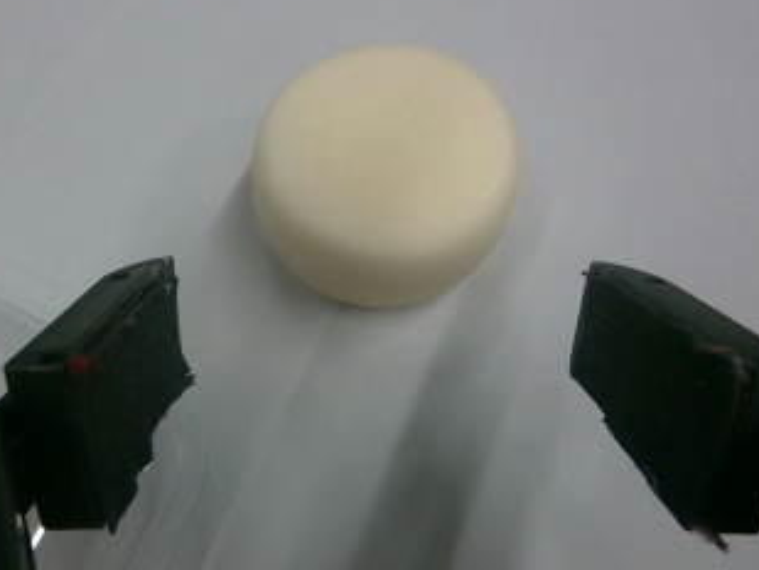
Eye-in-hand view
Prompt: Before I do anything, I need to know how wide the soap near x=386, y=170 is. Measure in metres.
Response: I'd put it at 0.061 m.

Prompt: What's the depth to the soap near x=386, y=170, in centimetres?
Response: It's 12.1 cm away.

